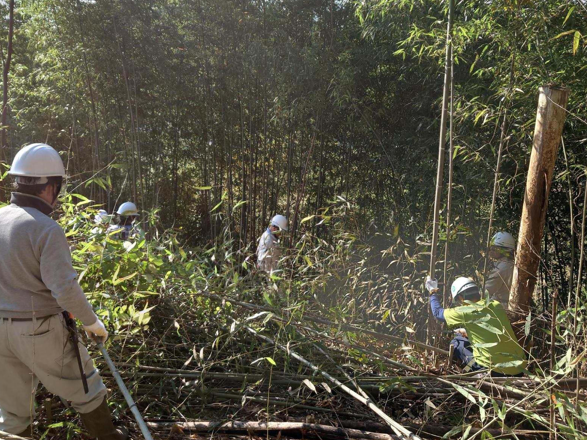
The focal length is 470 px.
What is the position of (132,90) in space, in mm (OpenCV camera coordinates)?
(-2142, -1722, 6133)

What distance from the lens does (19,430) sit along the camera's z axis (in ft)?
6.53

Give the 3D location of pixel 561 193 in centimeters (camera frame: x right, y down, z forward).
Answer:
(193, -20, 347)

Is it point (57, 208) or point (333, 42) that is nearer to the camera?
point (57, 208)

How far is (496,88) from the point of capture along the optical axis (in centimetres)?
339

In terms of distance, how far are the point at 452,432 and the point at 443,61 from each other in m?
2.59

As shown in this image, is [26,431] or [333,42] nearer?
[26,431]

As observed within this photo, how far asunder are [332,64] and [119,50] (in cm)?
287

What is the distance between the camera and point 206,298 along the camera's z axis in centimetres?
274

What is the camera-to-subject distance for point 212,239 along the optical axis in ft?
19.7

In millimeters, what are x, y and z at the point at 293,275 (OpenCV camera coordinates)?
(-1, 400, 3427)

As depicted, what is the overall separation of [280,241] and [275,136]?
203cm

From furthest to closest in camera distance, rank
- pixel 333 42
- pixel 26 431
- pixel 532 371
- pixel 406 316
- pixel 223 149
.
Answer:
pixel 223 149
pixel 333 42
pixel 406 316
pixel 532 371
pixel 26 431

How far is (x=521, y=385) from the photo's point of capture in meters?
2.29

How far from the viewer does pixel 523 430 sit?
7.16 feet

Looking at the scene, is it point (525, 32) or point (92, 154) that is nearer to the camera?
point (525, 32)

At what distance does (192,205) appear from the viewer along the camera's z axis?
270 inches

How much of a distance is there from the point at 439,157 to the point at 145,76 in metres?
4.63

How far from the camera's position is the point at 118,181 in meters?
6.95

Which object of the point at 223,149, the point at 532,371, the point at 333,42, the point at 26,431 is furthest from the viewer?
the point at 223,149

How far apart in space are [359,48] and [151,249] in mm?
3061

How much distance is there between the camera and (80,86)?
6.20 m

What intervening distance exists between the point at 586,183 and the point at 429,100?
280cm
